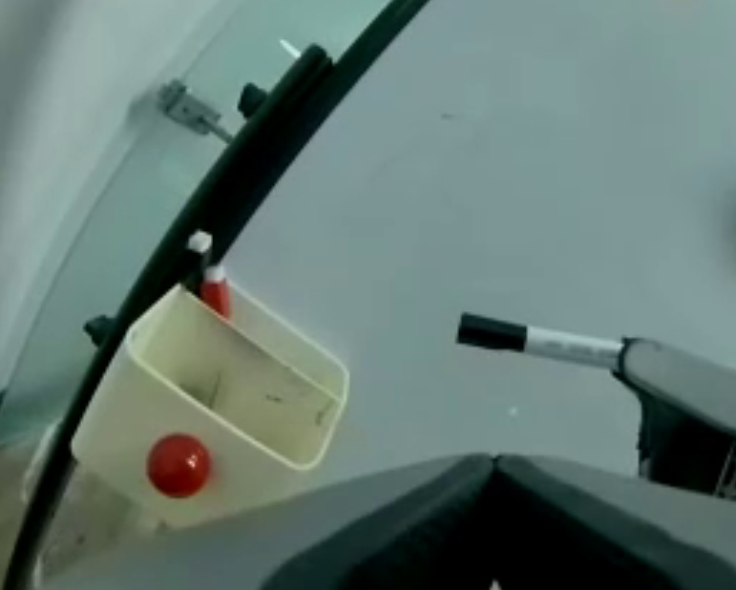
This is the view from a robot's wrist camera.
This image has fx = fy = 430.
(1) Find the distance between the spot at (614, 259) and the spot at (539, 70). In cm, please.
Solution: 16.5
(2) Please compute the straight-line distance between the spot at (342, 144) and the spot at (539, 379). In cm, please.
Solution: 23.6
(3) Along the viewing direction, how far away is the spot at (614, 259)? In cm, please.
Solution: 30.9
(4) What's the depth of the spot at (342, 144) in this frame? In cm, please.
Solution: 29.3
(5) Say which is more distant from the camera: the spot at (204, 93) or the spot at (539, 379).
Solution: spot at (204, 93)
